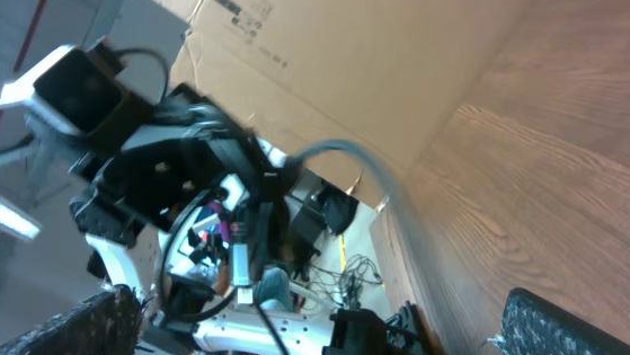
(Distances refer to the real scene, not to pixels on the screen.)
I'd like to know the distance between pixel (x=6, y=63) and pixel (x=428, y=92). 3.467 meters
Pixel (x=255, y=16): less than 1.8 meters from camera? yes
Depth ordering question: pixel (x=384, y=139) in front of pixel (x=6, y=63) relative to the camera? yes
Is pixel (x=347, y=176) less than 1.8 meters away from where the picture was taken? yes
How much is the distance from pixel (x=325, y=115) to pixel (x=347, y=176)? 0.178 meters
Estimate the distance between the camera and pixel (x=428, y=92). 0.939 meters
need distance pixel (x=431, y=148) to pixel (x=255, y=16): 0.554 meters
